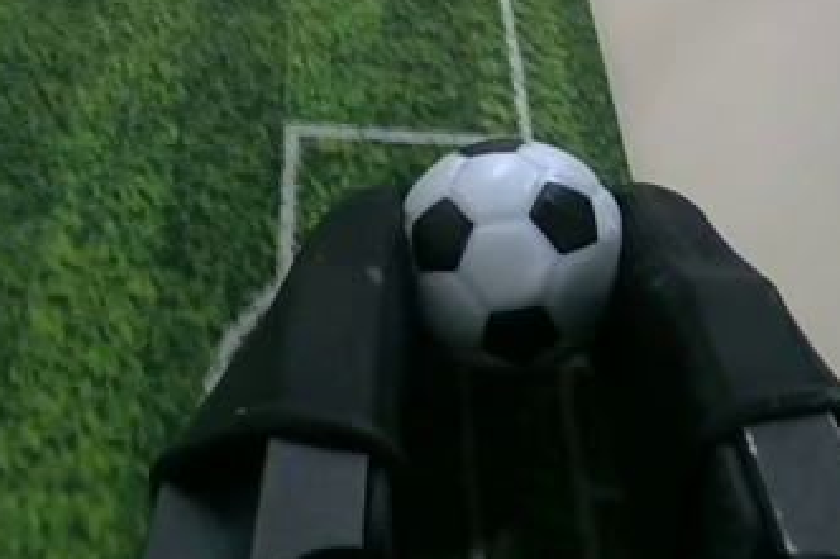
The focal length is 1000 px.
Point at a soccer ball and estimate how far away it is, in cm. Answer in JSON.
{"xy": [507, 249], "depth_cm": 8.5}
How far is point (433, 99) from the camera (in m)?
0.135
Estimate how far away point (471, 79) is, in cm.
13.9
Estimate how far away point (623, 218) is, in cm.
9.0
